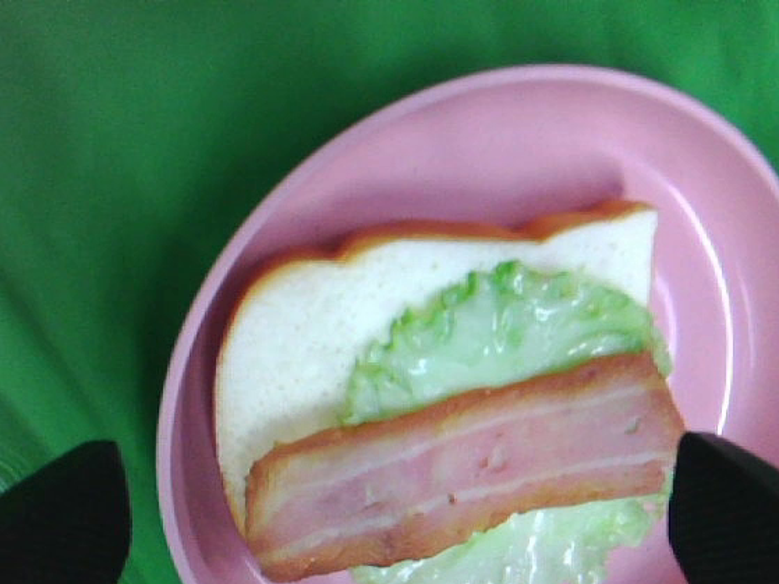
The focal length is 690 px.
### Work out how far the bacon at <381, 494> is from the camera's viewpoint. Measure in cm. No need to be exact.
20 cm

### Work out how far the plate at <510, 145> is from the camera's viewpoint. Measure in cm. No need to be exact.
20 cm

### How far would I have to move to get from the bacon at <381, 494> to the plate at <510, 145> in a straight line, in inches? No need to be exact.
4 in

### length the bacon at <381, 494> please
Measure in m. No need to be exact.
0.13 m

